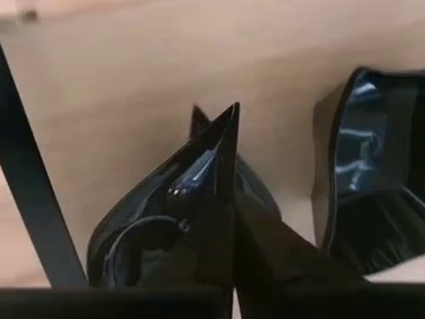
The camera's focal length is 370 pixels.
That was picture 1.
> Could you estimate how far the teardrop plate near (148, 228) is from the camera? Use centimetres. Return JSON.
{"estimate_cm": 11.3}
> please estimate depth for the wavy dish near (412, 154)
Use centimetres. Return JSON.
{"estimate_cm": 17.9}
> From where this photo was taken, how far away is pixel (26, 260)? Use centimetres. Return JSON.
{"estimate_cm": 30.1}
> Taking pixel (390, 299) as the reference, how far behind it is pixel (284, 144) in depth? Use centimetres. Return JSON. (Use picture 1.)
{"estimate_cm": 13.1}
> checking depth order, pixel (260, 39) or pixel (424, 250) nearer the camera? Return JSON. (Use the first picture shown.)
{"estimate": "pixel (260, 39)"}
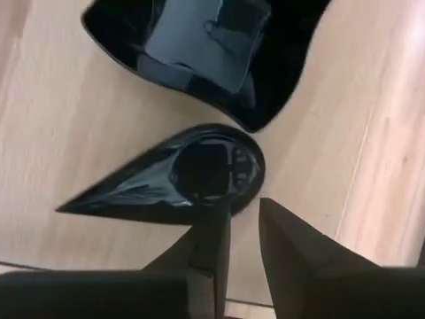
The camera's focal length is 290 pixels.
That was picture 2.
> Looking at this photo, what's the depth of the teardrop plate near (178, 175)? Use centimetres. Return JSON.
{"estimate_cm": 14.1}
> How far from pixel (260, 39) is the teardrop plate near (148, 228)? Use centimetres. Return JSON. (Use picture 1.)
{"estimate_cm": 8.7}
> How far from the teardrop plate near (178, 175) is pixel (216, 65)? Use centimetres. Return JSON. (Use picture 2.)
{"estimate_cm": 5.5}
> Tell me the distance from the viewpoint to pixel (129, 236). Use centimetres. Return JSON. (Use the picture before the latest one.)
{"estimate_cm": 11.3}
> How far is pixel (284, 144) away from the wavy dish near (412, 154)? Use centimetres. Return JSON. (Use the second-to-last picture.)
{"estimate_cm": 6.4}
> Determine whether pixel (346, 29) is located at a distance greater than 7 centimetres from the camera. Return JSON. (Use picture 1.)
{"estimate": true}
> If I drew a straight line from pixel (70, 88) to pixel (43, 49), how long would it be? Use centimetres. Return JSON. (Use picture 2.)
{"estimate_cm": 2.2}
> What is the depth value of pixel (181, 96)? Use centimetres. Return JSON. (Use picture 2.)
{"estimate_cm": 15.1}
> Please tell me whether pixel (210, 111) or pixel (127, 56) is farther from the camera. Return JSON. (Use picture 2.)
{"estimate": "pixel (210, 111)"}
